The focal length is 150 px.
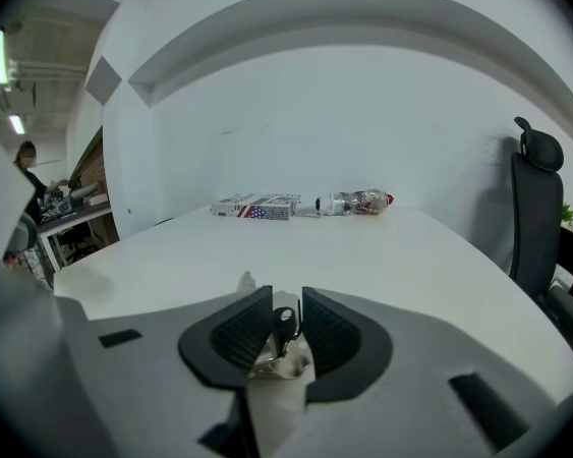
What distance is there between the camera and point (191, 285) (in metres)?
0.188

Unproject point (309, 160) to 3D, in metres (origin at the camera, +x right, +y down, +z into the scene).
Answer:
(0.079, -0.228, 0.478)

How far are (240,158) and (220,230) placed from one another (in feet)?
1.083

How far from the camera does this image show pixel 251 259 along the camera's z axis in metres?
0.250

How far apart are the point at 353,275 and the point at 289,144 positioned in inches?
17.83

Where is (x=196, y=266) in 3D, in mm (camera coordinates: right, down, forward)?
(-144, 62, 227)

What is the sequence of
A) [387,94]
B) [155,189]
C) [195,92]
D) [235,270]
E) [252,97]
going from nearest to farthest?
[235,270] → [387,94] → [252,97] → [195,92] → [155,189]

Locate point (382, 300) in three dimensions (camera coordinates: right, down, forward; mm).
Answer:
(110, 85, 156)

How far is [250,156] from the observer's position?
52.6cm

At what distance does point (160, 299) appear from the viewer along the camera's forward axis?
0.157 metres

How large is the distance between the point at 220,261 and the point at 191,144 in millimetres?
632

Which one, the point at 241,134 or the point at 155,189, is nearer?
the point at 241,134

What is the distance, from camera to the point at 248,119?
47.2 cm

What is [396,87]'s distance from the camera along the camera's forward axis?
0.992ft

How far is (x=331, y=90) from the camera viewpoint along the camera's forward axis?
36.7 cm

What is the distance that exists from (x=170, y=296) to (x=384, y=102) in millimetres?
685

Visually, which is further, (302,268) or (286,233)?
(286,233)

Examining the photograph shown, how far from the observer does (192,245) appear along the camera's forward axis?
288 mm

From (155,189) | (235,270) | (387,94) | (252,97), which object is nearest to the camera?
(235,270)

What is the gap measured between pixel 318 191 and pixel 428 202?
39.9 centimetres

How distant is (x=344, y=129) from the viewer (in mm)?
409

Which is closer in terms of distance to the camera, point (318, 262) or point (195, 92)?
point (318, 262)

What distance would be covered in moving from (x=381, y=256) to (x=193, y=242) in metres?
0.361
